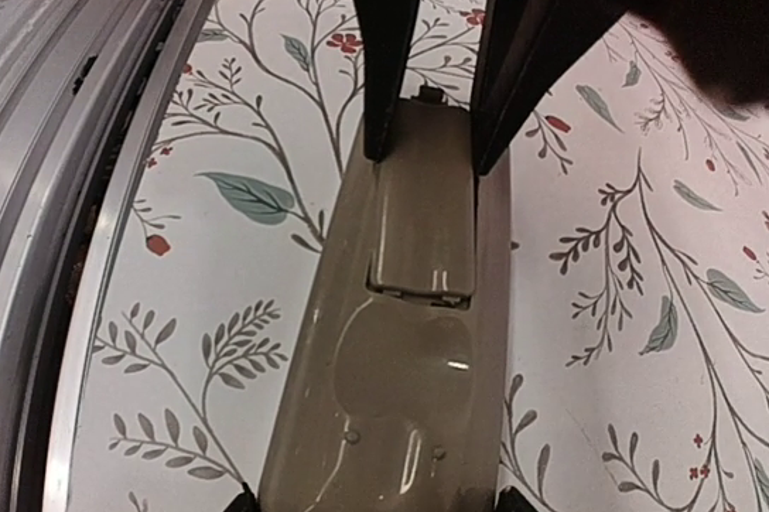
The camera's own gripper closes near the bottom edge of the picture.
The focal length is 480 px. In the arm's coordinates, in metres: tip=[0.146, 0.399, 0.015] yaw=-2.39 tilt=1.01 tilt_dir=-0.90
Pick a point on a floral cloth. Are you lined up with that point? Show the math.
Floral cloth: pixel (660, 433)
Spot straight below the gripper: (376, 510)
Offset right in the picture ~ 0.084 m
Offset up in the picture ~ 0.014 m
Picture right, in the arm's axes = (cos(yaw), sin(yaw)) = (cos(-2.39), sin(-2.39)) = (-0.731, -0.683)
Picture up, in the arm's axes = (-sin(yaw), cos(yaw)) = (0.683, -0.731)
Move = offset right * picture right + offset up * picture up = 0.084 * (-0.731, -0.683) + 0.014 * (0.683, -0.731) = (-0.052, -0.068) m
New position = tip + move = (0.146, 0.399) + (-0.052, -0.068) = (0.094, 0.331) m
Distance to move = sqrt((-0.052)**2 + (-0.068)**2) = 0.086 m
Lined up (within 0.02 m)? 0.086 >= 0.02, so no
